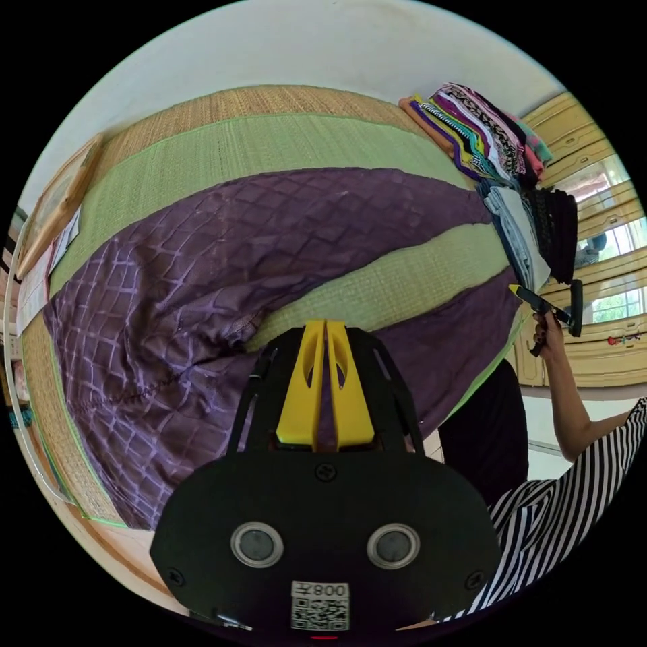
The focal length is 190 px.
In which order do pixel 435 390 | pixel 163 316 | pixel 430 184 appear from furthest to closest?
1. pixel 430 184
2. pixel 435 390
3. pixel 163 316

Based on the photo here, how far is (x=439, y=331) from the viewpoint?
34.9 cm

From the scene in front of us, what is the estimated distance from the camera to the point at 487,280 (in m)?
0.47

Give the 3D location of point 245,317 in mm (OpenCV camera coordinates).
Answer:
(-113, -17, 248)

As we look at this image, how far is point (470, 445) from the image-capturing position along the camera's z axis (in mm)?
358

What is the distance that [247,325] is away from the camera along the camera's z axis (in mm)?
247

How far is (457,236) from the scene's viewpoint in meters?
0.45

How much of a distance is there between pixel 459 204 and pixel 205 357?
78.9 centimetres

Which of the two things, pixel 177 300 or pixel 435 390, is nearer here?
pixel 177 300

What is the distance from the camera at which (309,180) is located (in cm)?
31.8

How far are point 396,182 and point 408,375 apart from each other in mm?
457

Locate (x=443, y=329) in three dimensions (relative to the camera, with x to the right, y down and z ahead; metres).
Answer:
(0.243, 0.001, 0.353)

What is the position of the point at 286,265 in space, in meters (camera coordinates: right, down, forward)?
(-0.064, -0.100, 0.281)

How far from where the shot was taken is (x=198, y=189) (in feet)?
0.88

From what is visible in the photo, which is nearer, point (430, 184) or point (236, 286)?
point (236, 286)

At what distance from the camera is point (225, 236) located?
0.861ft

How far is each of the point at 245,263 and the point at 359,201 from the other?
0.841 feet

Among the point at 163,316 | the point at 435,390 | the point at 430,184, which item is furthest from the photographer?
the point at 430,184

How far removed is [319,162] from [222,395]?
20.11 inches

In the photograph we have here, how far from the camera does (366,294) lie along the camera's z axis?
1.112ft

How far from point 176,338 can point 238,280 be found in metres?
0.12

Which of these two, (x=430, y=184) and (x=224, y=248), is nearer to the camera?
(x=224, y=248)

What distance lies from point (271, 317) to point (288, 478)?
26.1cm
